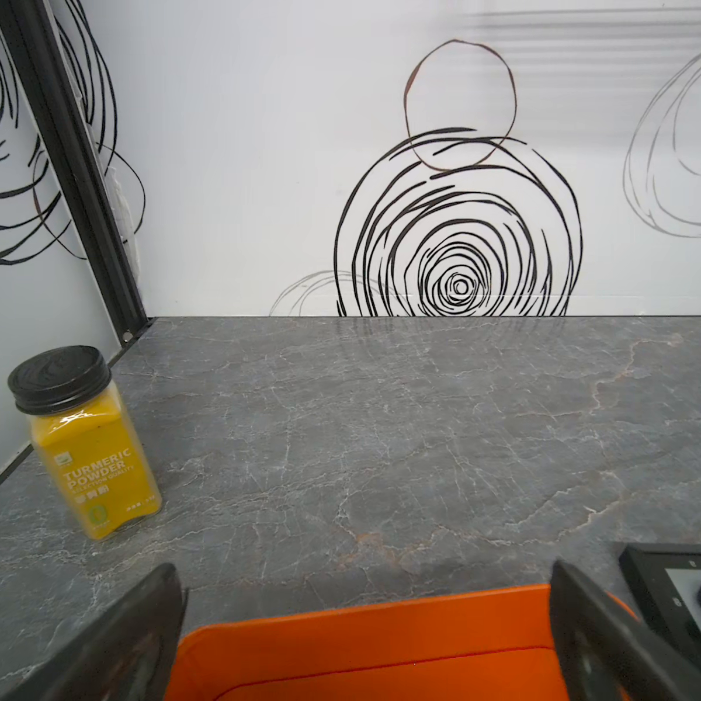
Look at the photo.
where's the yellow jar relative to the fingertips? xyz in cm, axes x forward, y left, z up [10.4, 15.2, 3.5]
